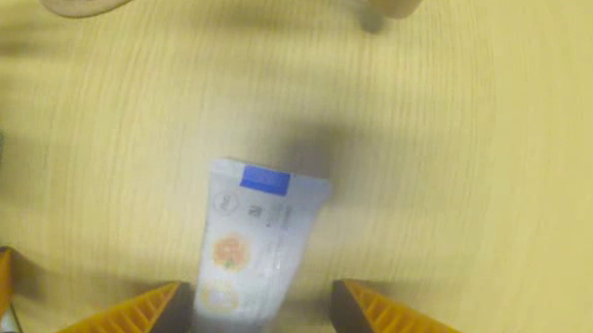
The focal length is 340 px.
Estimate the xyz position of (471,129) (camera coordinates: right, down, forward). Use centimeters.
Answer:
(8.5, -1.9, 14.1)

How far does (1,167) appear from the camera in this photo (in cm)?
11.7

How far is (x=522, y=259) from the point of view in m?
0.144

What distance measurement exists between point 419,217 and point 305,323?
74 millimetres

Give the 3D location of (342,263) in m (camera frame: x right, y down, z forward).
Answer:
(0.020, 0.047, 0.133)

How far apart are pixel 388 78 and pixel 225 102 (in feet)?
0.238

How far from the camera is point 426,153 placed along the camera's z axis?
0.451 ft

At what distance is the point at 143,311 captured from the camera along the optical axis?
100 millimetres

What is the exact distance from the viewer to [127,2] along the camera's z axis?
0.411 feet

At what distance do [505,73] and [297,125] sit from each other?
0.122 m

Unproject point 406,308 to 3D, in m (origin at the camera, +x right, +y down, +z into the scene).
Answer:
(0.043, 0.062, 0.110)

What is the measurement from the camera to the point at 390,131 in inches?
5.35

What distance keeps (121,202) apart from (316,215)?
8.3 cm

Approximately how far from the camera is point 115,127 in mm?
125

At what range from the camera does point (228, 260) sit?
0.400ft

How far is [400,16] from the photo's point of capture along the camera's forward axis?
0.111 metres

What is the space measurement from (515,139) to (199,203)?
160 millimetres

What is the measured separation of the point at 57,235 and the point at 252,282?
0.095 m
